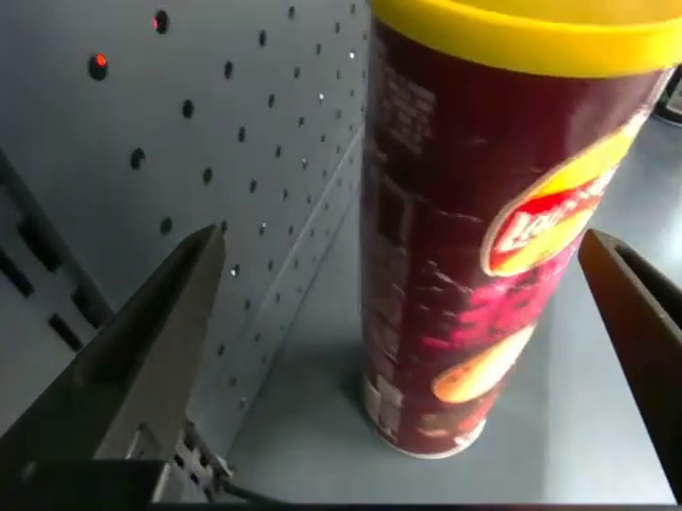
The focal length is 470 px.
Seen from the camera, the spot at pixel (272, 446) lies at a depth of 23.0cm.
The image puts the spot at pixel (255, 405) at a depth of 24.4cm.
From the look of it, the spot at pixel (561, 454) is 21.9cm from the camera.
